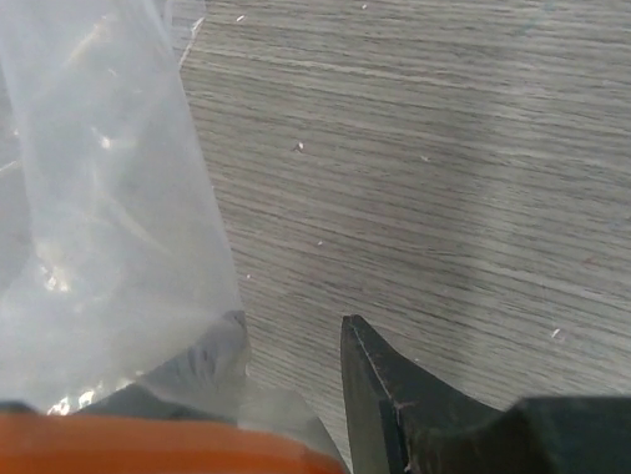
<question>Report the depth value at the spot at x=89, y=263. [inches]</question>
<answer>Maybe 8.8 inches.</answer>
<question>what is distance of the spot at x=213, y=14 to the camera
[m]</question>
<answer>Looks like 0.190 meters.</answer>
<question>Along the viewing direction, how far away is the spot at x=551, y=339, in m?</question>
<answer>0.146 meters from the camera.</answer>
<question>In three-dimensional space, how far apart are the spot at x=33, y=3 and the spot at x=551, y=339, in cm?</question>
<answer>It comes to 26.0 centimeters.</answer>
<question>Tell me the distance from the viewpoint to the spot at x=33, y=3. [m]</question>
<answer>About 0.230 meters.</answer>
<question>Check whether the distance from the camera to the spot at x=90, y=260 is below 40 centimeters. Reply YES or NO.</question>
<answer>YES.</answer>
